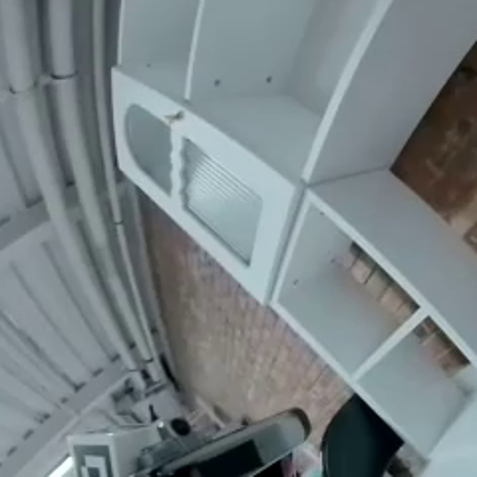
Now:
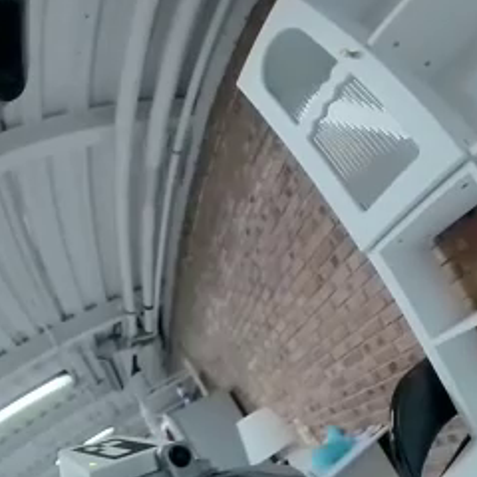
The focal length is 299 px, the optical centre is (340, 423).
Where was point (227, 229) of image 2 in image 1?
[187, 279]
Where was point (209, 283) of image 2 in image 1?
[191, 328]
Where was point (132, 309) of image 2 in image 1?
[133, 366]
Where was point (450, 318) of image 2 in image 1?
[371, 345]
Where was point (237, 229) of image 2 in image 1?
[195, 278]
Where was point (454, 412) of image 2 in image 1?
[399, 439]
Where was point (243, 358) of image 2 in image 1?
[242, 391]
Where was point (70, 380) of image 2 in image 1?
hidden
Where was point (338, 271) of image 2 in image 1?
hidden
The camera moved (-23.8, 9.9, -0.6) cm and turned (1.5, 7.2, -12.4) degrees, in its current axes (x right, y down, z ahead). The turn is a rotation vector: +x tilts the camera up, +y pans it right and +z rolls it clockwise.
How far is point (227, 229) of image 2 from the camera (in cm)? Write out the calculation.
Same point in image 1: (187, 279)
Lens distortion: too large to triangulate
Estimated depth ≈ 141.8 cm
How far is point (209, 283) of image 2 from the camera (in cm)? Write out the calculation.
Same point in image 1: (191, 328)
Lens distortion: too large to triangulate
Estimated depth ≈ 184.9 cm
